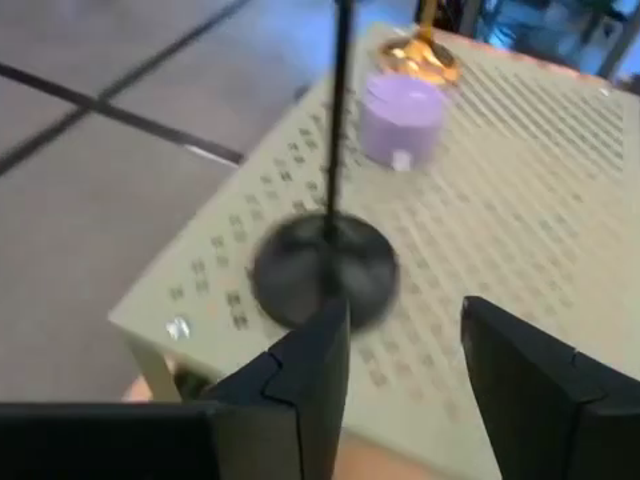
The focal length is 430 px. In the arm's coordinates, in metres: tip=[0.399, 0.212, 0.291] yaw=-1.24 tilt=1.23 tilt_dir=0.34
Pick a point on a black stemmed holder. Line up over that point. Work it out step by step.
Black stemmed holder: pixel (327, 258)
Spot straight below the gripper: (399, 463)
Gap right in the picture ≈ -0.030 m
Gap up in the picture ≈ 0.070 m
Picture right, in the arm's axes = (cos(yaw), sin(yaw)) = (cos(-1.24), sin(-1.24)) = (0.325, -0.946)
Picture up, in the arm's axes = (-sin(yaw), cos(yaw)) = (0.946, 0.325)
Move = gap right · picture right + gap up · picture up = -0.030 · (0.325, -0.946) + 0.070 · (0.946, 0.325) = (0.056, 0.051) m
Target = tip + move = (0.399, 0.212) + (0.056, 0.051) = (0.455, 0.263) m
Length of the move = √(0.056² + 0.051²) = 0.076 m
Lined up to begin with (within 0.02 m)? 0.076 ≥ 0.02, so no
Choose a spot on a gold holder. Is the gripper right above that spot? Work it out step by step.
Gold holder: pixel (415, 58)
Spot straight below the gripper: (399, 463)
Gap right in the picture ≈ 0.022 m
Gap up in the picture ≈ 0.262 m
Picture right, in the arm's axes = (cos(yaw), sin(yaw)) = (cos(-1.24), sin(-1.24)) = (0.325, -0.946)
Picture up, in the arm's axes = (-sin(yaw), cos(yaw)) = (0.946, 0.325)
Move = gap right · picture right + gap up · picture up = 0.022 · (0.325, -0.946) + 0.262 · (0.946, 0.325) = (0.255, 0.064) m
Target = tip + move = (0.399, 0.212) + (0.255, 0.064) = (0.654, 0.276) m
Length of the move = √(0.255² + 0.064²) = 0.263 m
Lined up (within 0.02 m)? 0.263 ≥ 0.02, so no
